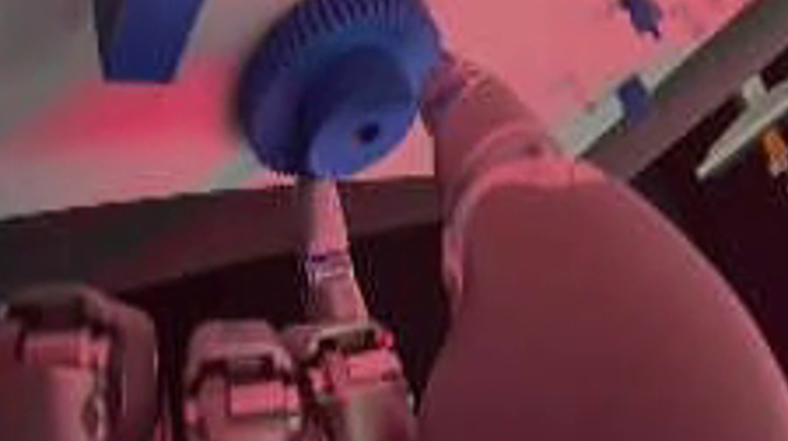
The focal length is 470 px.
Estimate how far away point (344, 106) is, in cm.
11.4
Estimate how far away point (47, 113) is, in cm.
8.2
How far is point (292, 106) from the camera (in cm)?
11.7
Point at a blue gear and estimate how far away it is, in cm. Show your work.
Location: (337, 82)
Edge pixels: (250, 139), (431, 19)
Apparent size = sqrt((431 - 250)^2 + (139 - 19)^2) = 217 px
Actual size ≈ 5.6 cm
Distance from the camera = focal length * actual size / apparent size = 470 * 5.6 / 217 = 12.1 cm
